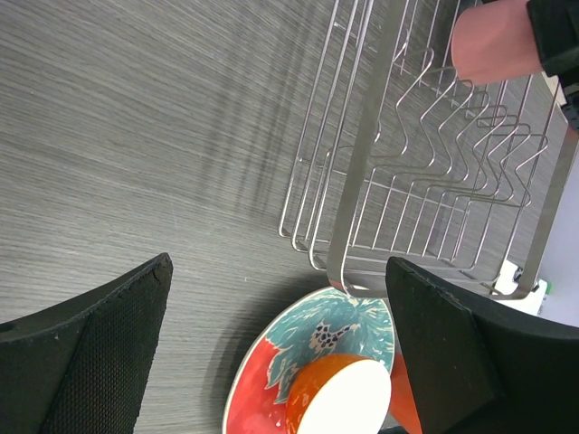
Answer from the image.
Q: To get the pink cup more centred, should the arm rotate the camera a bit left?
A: No.
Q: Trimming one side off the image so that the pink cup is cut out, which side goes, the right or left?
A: Right.
